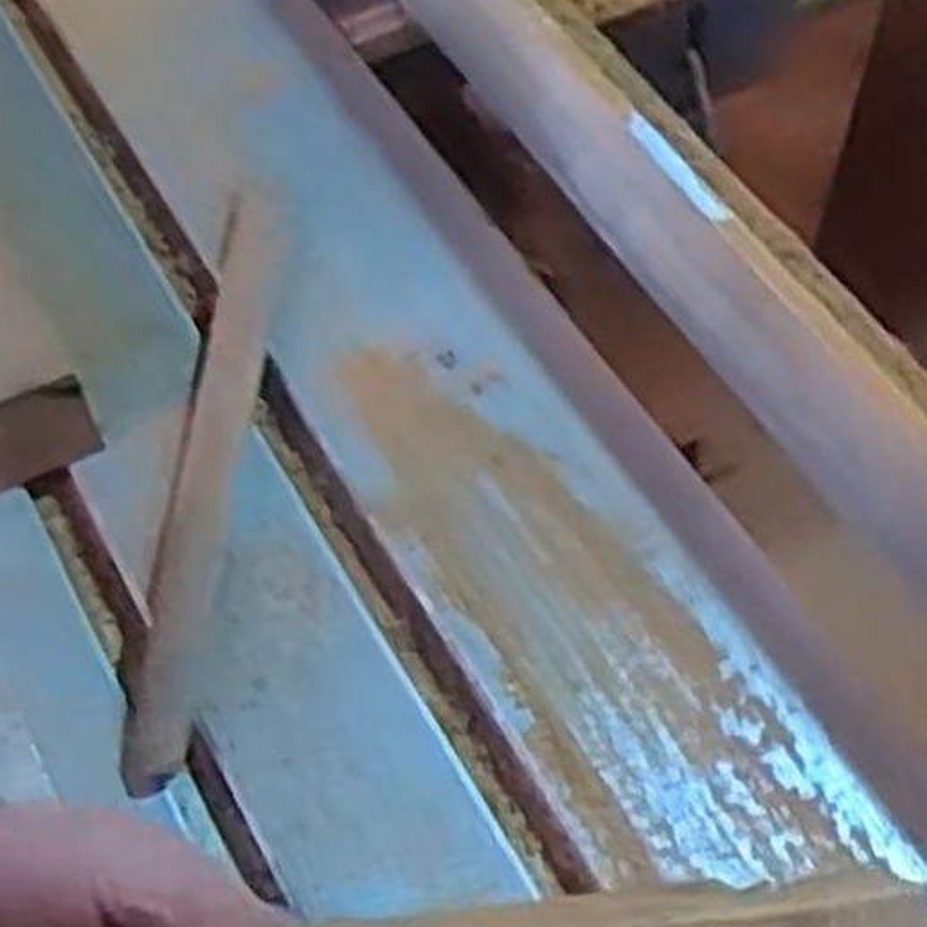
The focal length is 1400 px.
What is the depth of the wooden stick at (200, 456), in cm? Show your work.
Endpoints: (261, 192), (139, 799)
Actual size ≈ 28.7 cm
Apparent size = √((261 - 139)² + (799 - 192)²) = 619 px
Distance = focal length · actual size / apparent size = 1400 · 28.7 / 619 = 64.9 cm
